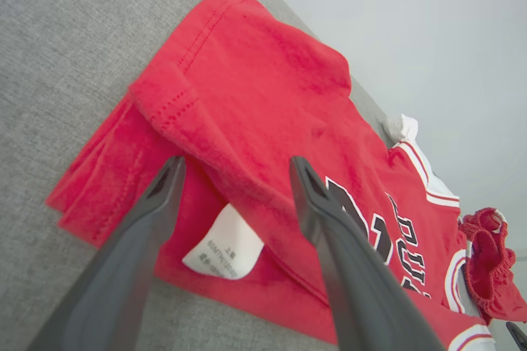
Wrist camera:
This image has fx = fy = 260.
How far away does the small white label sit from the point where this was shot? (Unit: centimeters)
9.9 cm
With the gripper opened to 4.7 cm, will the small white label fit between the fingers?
Yep
